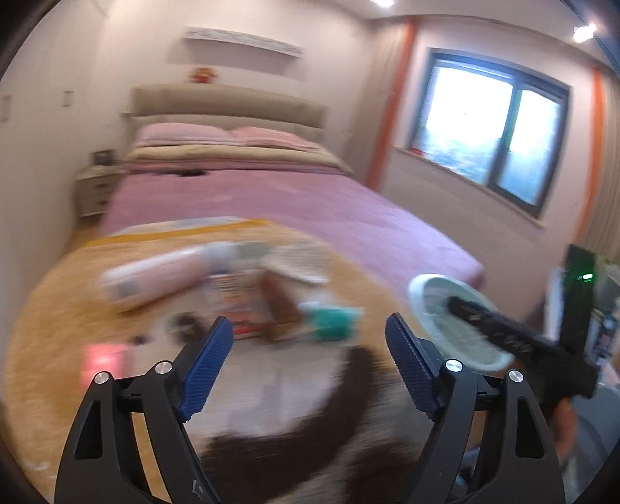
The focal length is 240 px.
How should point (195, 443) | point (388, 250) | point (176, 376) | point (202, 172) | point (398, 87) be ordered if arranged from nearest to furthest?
point (176, 376)
point (195, 443)
point (388, 250)
point (202, 172)
point (398, 87)

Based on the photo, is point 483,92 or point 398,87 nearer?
point 483,92

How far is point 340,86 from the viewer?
2.209 metres

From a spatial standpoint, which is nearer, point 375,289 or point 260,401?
point 260,401

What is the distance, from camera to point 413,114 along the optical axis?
1962mm

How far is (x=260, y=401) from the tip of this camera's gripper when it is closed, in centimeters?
11.8

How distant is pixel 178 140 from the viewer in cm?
123.7

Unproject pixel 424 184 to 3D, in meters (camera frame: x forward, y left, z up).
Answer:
(1.972, -1.068, 0.671)

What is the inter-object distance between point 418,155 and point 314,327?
7.347ft

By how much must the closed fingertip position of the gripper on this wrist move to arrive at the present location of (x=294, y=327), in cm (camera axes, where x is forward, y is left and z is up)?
(10.1, 1.6, -3.6)

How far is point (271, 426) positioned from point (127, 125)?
2.321 meters

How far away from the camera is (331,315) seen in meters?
0.257

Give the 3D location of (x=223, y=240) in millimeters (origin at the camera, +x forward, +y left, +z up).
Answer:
(359, 138, 26)

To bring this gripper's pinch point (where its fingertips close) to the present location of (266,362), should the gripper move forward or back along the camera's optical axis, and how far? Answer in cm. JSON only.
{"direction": "forward", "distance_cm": 8.9}

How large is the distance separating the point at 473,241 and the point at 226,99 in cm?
239.1

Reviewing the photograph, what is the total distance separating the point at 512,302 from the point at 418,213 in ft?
3.938

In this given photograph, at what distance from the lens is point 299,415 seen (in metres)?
0.179

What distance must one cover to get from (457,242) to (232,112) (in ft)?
7.347

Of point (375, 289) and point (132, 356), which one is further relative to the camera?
point (375, 289)

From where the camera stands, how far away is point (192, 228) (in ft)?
1.213

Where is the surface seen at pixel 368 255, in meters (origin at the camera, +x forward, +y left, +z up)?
(0.852, -0.211, 0.005)

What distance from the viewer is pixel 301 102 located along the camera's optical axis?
6.556 ft

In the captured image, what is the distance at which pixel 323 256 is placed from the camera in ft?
1.278

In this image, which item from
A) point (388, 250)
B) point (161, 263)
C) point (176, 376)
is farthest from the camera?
point (388, 250)

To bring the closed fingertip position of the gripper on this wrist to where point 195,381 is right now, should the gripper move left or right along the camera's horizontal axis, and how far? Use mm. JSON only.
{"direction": "left", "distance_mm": 40}

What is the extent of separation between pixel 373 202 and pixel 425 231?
0.385 m

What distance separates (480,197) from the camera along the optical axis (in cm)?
153.4
